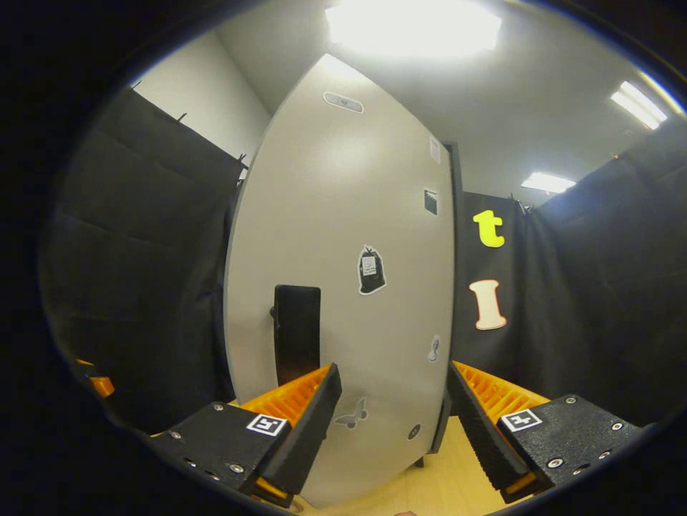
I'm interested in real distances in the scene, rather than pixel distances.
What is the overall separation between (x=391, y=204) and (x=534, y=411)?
25.8 cm

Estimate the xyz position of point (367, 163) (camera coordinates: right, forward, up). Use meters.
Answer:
(0.023, 0.237, 0.119)

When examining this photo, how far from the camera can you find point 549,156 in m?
1.600

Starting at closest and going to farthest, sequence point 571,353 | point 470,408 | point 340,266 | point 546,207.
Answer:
1. point 470,408
2. point 340,266
3. point 571,353
4. point 546,207

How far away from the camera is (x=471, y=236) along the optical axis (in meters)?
1.168

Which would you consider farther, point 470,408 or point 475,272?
point 475,272

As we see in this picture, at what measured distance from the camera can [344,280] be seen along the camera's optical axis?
206 millimetres

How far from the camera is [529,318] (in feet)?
2.732

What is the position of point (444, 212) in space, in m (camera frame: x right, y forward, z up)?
(0.171, 0.363, 0.091)

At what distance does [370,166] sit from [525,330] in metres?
1.171

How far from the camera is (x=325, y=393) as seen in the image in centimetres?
11.5

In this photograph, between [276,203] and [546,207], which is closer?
[276,203]

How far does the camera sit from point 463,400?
9.0 centimetres

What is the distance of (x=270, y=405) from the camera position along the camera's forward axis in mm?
90

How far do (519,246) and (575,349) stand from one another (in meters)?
0.780

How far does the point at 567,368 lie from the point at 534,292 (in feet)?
1.656

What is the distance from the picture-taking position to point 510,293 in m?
0.962

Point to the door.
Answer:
(339, 287)
